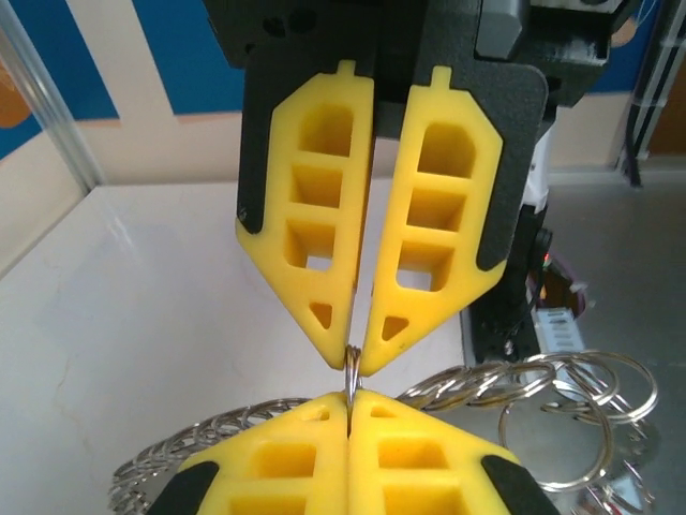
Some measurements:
I want to know how far the surface at (669, 199) is from the camera. Use cm. Answer in JSON.
=> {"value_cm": 64.0}
i need the depth for the surface at (351, 113)
Use cm. Answer in JSON.
=> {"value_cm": 8.6}
How far from the camera would you say the surface at (390, 77) is, in cm? Answer in JSON.
=> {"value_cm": 10.3}
Is the surface at (235, 99) nearer to the camera than the surface at (522, 353), or the other way round? Answer in JSON.
=> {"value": "surface at (522, 353)"}
Quick one: depth of the surface at (313, 43), in cm? Answer in JSON.
=> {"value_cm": 8.5}
How much distance lies between the surface at (313, 43) and the surface at (1, 108), point to point, in cm? Answer in JSON.
=> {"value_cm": 87.3}
